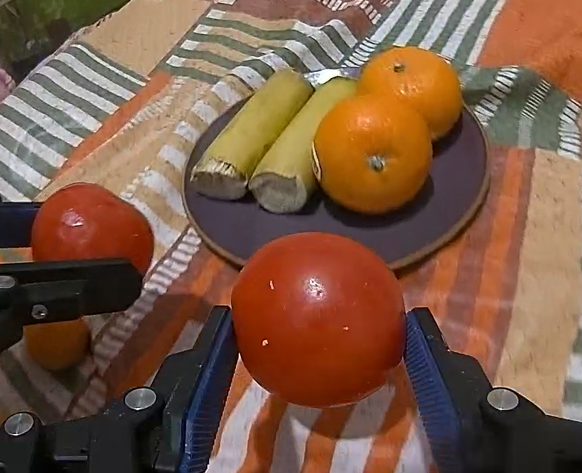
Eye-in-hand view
From the camera's point of view, which is nearer: the point at (92, 229) or the point at (435, 362)?
The point at (435, 362).
In this picture, how far from the camera is the point at (351, 444)?
~5.8 in.
How far away does the point at (532, 151) sit from the point where this was shot?
~9.3 in.
Give an estimate of the distance between the point at (435, 362) and the point at (92, 229).
~4.4 in.
From the camera's point of view, which is nearer: the point at (565, 404) or the point at (527, 179)?
The point at (565, 404).
How far is the point at (53, 372) from where the picture was taken?
~7.9 in.
If you measured straight from the point at (565, 404) to the point at (53, 372) with a ruler, what would you get?
~10.2 in.
